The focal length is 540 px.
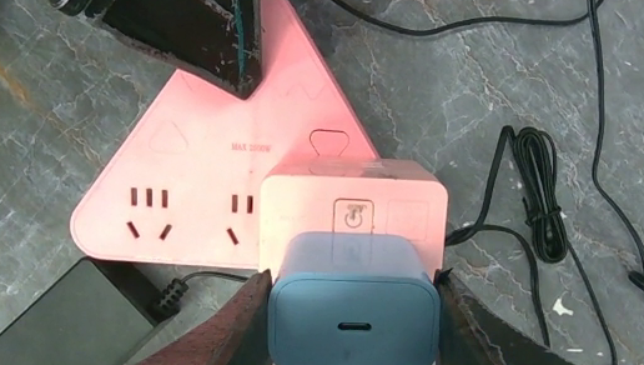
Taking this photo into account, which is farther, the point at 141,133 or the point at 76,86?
the point at 76,86

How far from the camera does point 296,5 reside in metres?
0.266

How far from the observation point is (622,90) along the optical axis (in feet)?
0.853

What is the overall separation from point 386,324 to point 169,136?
136mm

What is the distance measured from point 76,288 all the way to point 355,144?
0.433ft

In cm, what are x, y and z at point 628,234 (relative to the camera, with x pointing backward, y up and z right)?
(-25.7, -2.6, 15.3)

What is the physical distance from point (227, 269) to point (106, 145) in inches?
3.23

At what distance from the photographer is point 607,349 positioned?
25.5 cm

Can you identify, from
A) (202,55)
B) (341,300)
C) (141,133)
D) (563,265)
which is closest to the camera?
(341,300)

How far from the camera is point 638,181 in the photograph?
258mm

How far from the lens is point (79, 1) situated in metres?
0.143

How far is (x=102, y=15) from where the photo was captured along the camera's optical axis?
0.489 feet

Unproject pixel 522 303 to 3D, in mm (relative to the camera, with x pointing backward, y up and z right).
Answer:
(-257, -60, 100)

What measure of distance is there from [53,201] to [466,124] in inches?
7.93

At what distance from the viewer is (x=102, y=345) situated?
0.231m

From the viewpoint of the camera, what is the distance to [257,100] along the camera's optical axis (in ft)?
0.729

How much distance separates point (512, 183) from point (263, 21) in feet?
0.453

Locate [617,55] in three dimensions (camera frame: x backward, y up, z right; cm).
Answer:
(-26.1, 6.3, 14.6)

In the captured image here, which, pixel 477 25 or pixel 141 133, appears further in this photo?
pixel 477 25

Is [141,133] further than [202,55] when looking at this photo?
Yes

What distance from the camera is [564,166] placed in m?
0.259

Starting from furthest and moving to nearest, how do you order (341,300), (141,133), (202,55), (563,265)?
1. (563,265)
2. (141,133)
3. (202,55)
4. (341,300)

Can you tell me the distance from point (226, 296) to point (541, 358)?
0.646ft
